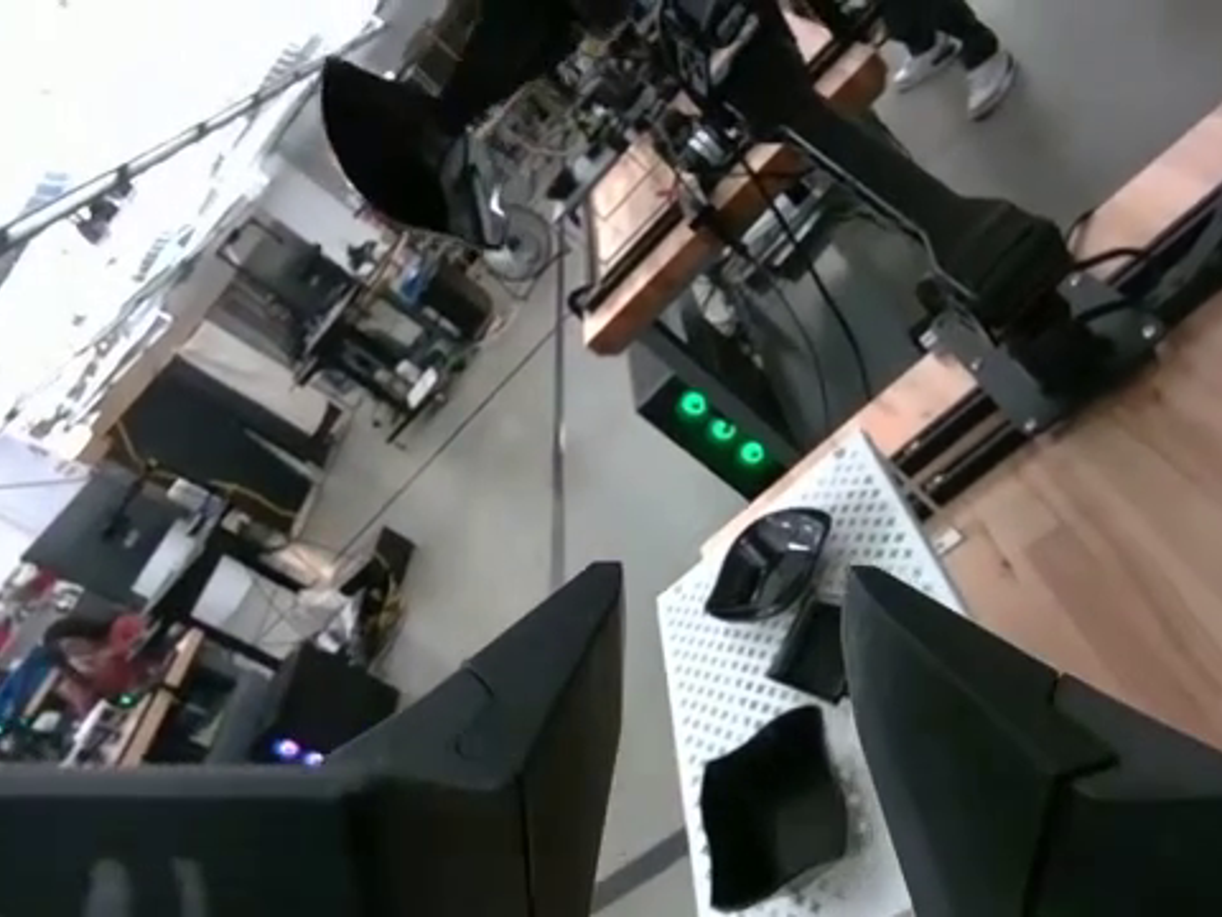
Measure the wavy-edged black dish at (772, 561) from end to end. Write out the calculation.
Actual size ≈ 8.2 cm
Endpoints: (748, 620), (795, 510)
Size in the image = √((795 − 748)² + (620 − 510)²) = 120 px
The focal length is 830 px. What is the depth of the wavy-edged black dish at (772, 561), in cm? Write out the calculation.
Distance from the camera = focal length × actual size ÷ size in the image = 830 × 8.2 ÷ 120 = 56.7 cm
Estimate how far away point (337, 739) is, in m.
3.320
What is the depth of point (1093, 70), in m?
2.587
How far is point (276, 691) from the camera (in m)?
3.304
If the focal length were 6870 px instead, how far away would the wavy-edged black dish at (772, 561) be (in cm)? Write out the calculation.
Distance from the camera = focal length × actual size ÷ size in the image = 6870 × 8.2 ÷ 120 = 469.4 cm
